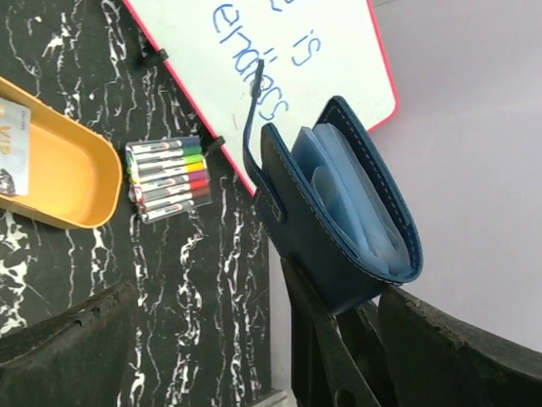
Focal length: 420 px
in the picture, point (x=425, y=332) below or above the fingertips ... below
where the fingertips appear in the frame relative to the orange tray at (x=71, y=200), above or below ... below
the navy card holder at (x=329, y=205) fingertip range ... 0.040 m
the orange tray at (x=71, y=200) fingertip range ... 0.372 m
